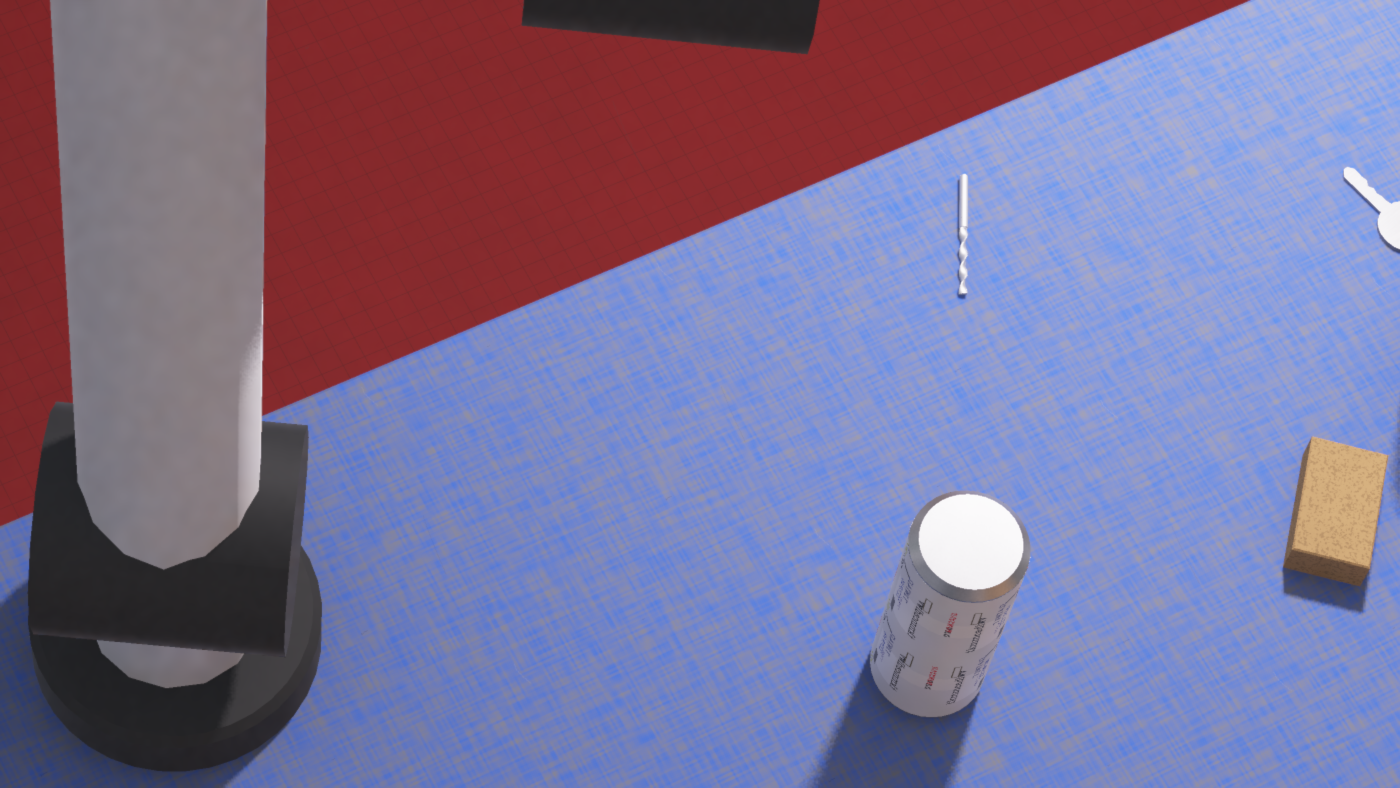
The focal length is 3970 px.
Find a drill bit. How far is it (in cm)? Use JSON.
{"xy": [963, 230], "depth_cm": 192.4}
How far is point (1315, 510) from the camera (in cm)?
185.1
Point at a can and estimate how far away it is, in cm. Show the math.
Pixel: (949, 603)
Edge pixels: (893, 582), (1004, 625)
Size in pixels = sqrt((1004 - 893)^2 + (625 - 582)^2) = 119 px
Physical size ≈ 5.2 cm
Depth = focal length * physical size / size in pixels = 3970 * 5.2 / 119 = 173.5 cm
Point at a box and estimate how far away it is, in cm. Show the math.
Pixel: (1335, 511)
Edge pixels: (1324, 577), (1347, 445)
Size in pixels = sqrt((1347 - 1324)^2 + (577 - 445)^2) = 134 px
Physical size ≈ 6.5 cm
Depth = focal length * physical size / size in pixels = 3970 * 6.5 / 134 = 192.6 cm
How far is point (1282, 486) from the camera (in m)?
1.879
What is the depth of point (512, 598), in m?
1.814
